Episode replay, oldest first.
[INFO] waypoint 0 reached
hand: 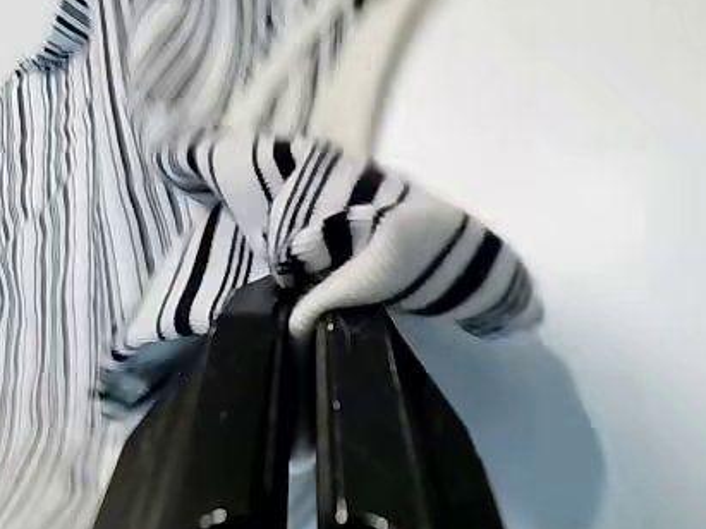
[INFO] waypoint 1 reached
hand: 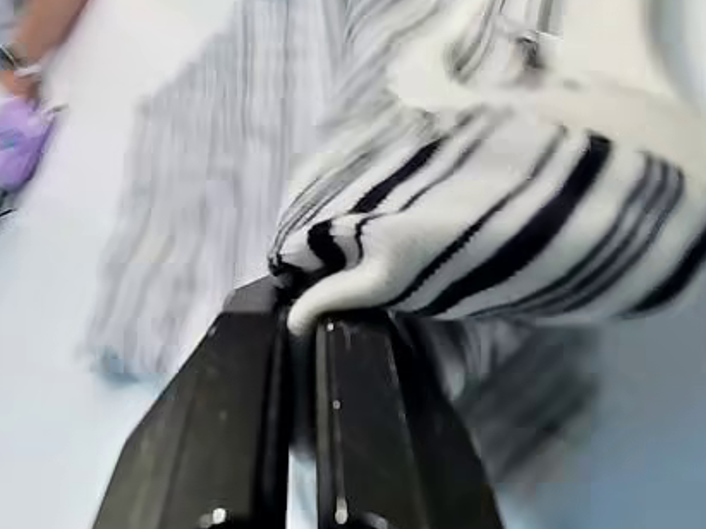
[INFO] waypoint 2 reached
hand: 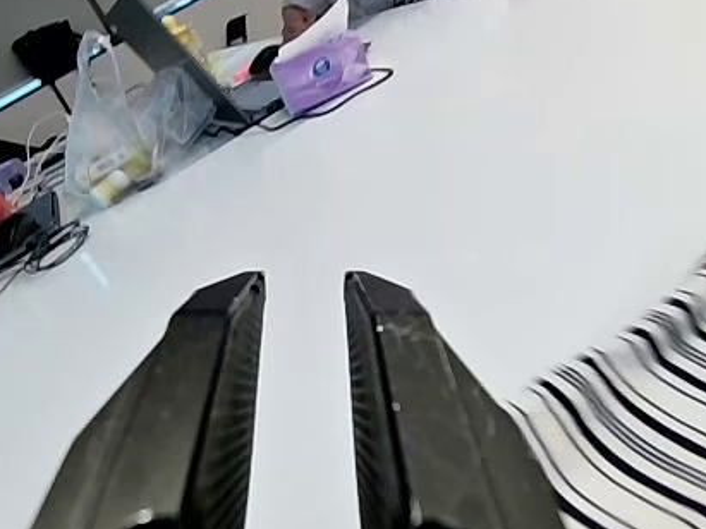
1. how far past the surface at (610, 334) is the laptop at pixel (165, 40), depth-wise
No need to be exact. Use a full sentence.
The distance from the camera to the laptop at pixel (165, 40) exceeds that to the surface at (610, 334) by 53 cm.
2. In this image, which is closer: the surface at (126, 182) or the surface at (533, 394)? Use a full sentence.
From the camera's viewpoint, the closer of the surface at (126, 182) and the surface at (533, 394) is the surface at (533, 394).
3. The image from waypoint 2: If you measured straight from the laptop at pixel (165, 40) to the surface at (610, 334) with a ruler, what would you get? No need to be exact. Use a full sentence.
The distance from the laptop at pixel (165, 40) to the surface at (610, 334) is 75 cm.
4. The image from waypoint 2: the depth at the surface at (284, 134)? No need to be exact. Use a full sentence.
Seen from the camera, the surface at (284, 134) lies at a depth of 70 cm.
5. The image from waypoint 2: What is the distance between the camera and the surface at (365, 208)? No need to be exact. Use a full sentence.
Seen from the camera, the surface at (365, 208) lies at a depth of 42 cm.
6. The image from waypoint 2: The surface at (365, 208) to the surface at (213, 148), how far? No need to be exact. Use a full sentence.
A straight line from the surface at (365, 208) to the surface at (213, 148) would be 46 cm long.
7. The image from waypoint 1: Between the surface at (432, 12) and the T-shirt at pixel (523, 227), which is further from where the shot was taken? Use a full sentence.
Comparing how far the T-shirt at pixel (523, 227) and the surface at (432, 12) are from the camera, the farther is the surface at (432, 12).
